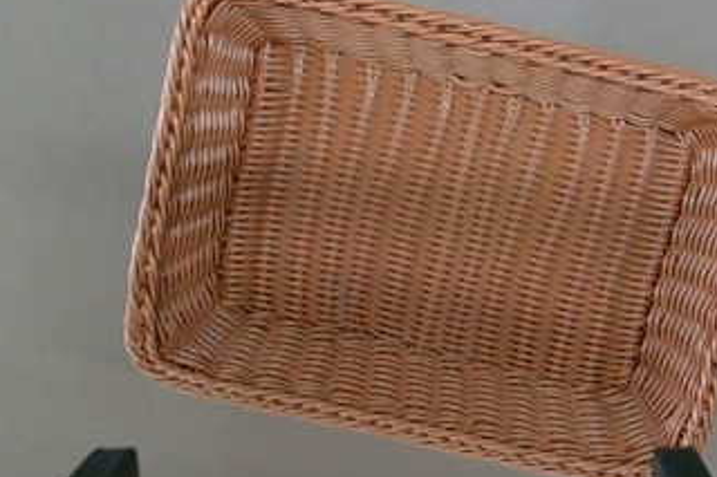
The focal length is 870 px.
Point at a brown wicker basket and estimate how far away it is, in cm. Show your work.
Pixel: (462, 236)
Edges: (403, 437), (495, 26)
Apparent size = sqrt((495 - 403)^2 + (437 - 26)^2) = 421 px
Physical size ≈ 24.2 cm
Distance = focal length * physical size / apparent size = 870 * 24.2 / 421 = 50.0 cm
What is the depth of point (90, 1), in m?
0.53
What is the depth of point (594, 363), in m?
0.56
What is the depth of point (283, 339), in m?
0.54
